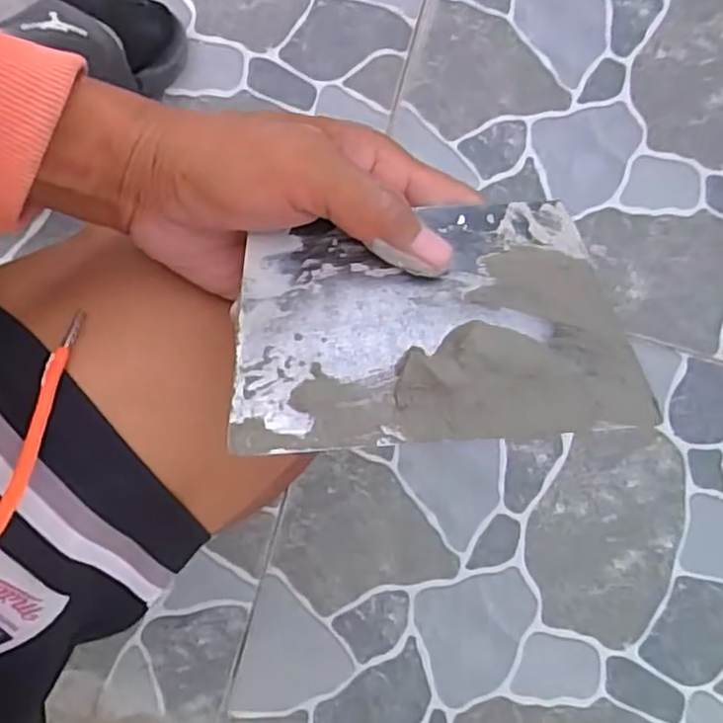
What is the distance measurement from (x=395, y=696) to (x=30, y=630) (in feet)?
1.06

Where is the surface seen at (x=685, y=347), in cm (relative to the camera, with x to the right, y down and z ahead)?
(26.2, -1.2, 58.0)

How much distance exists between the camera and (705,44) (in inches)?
24.64

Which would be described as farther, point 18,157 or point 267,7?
point 267,7

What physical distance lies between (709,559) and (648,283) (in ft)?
0.73

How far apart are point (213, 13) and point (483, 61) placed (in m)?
0.24

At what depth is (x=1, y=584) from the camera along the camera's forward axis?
0.28 metres

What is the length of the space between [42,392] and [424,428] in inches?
5.86

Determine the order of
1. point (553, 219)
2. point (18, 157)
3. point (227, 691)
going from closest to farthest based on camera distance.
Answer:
point (18, 157) → point (553, 219) → point (227, 691)

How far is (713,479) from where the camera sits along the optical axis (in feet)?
1.86

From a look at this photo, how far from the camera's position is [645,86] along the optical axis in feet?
2.03

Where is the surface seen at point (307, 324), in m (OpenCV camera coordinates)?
(-0.018, -0.013, 0.245)

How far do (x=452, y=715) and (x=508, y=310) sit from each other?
0.40 meters

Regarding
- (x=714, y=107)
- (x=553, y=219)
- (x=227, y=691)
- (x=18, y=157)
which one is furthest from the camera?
(x=714, y=107)

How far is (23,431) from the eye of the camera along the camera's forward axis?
27.6cm

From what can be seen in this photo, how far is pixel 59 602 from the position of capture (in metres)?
0.30

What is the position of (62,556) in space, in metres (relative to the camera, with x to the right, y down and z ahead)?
(-0.120, 0.079, 0.289)

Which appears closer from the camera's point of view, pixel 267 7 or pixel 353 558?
pixel 353 558

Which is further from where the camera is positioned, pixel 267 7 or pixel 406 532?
pixel 267 7

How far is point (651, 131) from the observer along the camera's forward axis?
0.61m

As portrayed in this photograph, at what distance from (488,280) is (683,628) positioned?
41.9cm

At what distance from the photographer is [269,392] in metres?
0.23

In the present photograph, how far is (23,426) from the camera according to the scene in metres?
0.28
